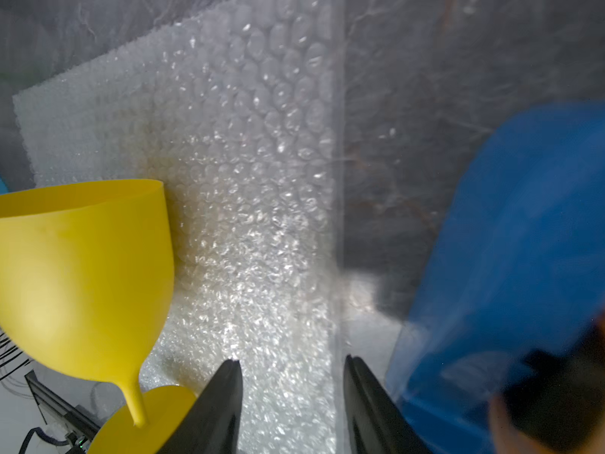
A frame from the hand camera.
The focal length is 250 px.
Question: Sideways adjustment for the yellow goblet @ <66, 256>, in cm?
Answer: 9.5 cm to the left

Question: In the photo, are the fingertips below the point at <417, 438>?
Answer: no

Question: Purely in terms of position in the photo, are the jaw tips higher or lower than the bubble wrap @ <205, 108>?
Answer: lower

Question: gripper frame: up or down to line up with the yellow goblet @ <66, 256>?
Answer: up

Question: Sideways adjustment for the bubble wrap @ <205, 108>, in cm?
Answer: 4.5 cm to the left

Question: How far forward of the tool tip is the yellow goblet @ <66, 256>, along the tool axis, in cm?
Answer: 2.6 cm

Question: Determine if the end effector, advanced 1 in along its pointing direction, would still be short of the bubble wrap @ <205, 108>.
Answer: yes

